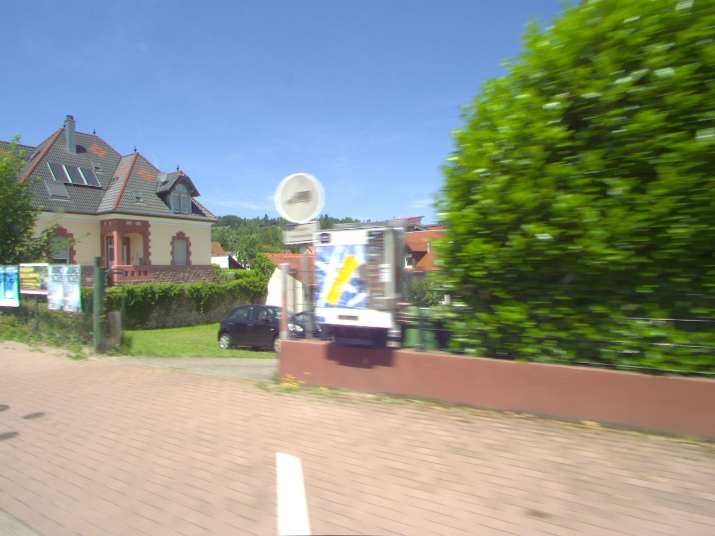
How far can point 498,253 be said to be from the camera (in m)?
4.35

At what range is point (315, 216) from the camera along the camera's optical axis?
18.3ft

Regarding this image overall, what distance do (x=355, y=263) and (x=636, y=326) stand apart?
273 centimetres

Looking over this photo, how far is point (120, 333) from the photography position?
7768 millimetres

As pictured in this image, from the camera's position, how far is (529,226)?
4183mm

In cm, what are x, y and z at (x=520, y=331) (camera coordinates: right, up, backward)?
(156, -59, -431)

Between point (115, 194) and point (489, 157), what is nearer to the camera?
point (489, 157)

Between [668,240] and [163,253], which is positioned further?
[163,253]

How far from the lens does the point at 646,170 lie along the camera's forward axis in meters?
3.76

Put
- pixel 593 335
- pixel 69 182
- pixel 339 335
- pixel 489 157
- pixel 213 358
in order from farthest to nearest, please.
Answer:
pixel 69 182, pixel 213 358, pixel 339 335, pixel 489 157, pixel 593 335

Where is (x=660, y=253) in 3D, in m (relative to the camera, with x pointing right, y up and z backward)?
(2.49, 0.12, -3.79)

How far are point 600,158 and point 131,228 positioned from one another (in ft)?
110

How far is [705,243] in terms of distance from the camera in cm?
358

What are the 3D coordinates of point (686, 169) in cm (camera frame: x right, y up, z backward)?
(258, 74, -364)

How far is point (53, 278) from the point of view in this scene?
27.2 ft

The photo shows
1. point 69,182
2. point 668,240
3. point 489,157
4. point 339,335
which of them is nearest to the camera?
point 668,240

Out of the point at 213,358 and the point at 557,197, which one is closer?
the point at 557,197

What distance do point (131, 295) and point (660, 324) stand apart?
26.6m

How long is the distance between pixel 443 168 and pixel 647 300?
2.48m

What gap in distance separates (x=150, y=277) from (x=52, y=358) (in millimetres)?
27705

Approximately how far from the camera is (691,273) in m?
3.70

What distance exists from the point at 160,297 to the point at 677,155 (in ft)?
91.0

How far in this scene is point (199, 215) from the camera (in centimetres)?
3638
